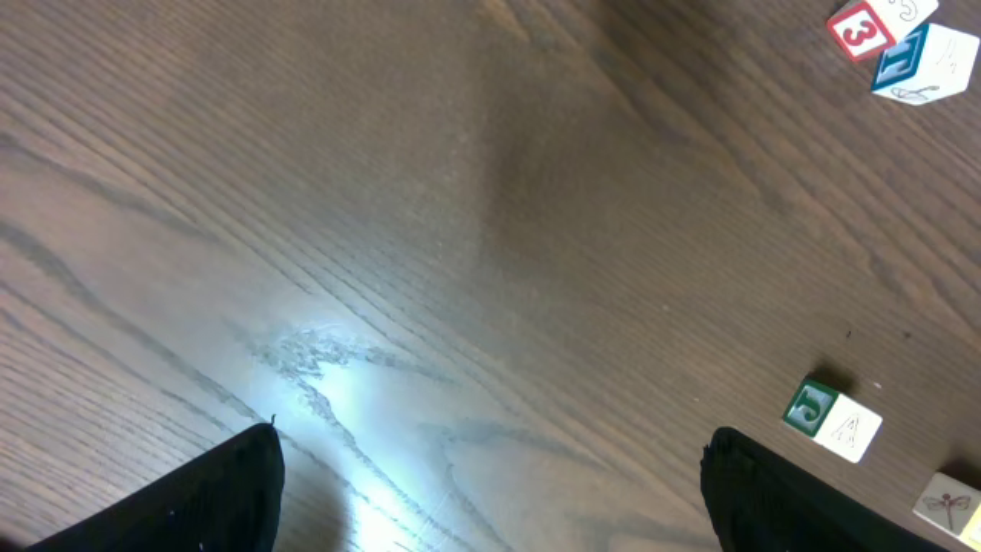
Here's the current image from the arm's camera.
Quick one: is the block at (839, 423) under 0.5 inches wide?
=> No
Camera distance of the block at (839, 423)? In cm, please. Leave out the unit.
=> 26.9
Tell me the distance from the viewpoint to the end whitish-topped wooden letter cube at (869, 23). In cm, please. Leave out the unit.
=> 26.3
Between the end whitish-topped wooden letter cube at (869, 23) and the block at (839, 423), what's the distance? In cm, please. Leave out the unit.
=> 21.6
